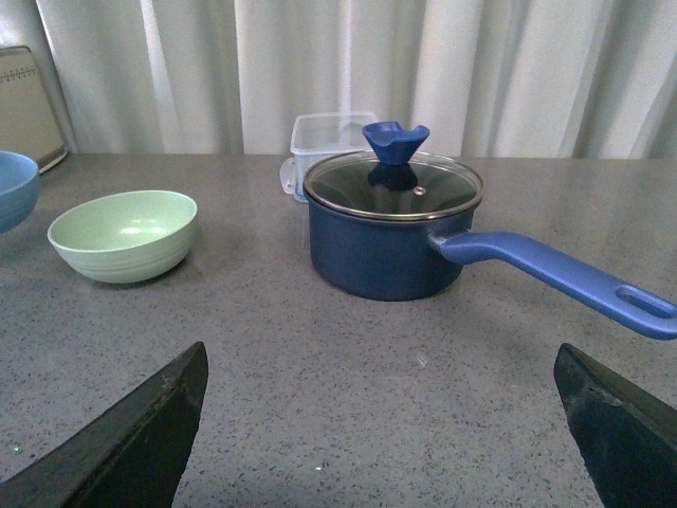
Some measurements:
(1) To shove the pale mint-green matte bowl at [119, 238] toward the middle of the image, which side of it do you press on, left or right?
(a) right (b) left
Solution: (b) left
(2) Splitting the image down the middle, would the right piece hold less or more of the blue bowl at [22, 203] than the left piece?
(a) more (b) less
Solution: (b) less
